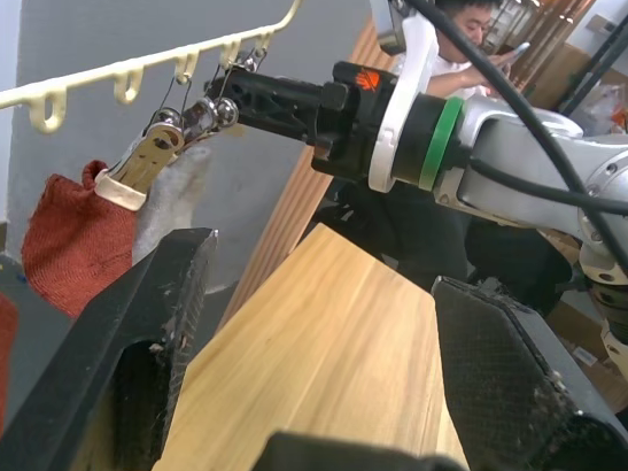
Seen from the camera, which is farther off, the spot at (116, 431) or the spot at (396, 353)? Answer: spot at (396, 353)
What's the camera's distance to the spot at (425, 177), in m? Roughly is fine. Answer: 0.22
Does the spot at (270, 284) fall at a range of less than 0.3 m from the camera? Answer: no
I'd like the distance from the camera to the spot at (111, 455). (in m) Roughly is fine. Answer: 0.06
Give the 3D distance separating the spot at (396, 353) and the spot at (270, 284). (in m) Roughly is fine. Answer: 0.16
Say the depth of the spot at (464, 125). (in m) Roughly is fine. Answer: 0.21
